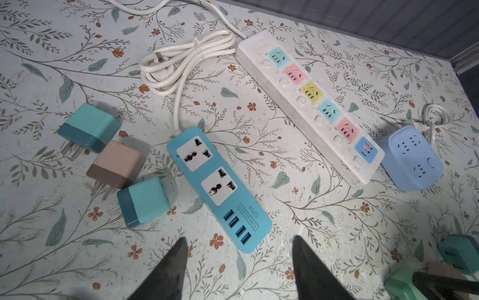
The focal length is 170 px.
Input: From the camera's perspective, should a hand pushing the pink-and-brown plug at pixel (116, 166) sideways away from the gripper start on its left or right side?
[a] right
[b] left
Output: a
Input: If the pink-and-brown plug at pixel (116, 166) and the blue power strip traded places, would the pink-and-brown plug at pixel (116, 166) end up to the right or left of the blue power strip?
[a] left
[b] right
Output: b
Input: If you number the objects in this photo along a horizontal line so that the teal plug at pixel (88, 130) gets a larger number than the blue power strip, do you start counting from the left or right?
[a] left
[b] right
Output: b
